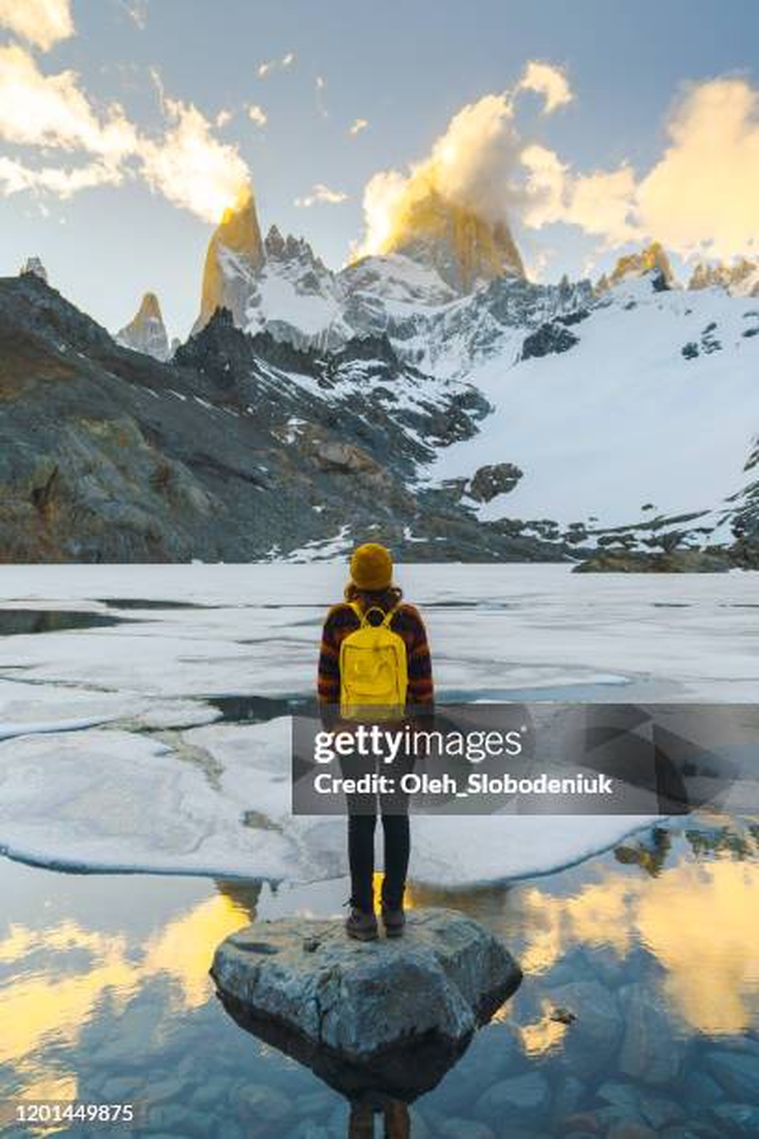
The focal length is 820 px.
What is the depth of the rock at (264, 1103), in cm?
379.5
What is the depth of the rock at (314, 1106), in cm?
381.1
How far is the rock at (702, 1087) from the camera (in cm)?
385.9
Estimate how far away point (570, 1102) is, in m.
3.846
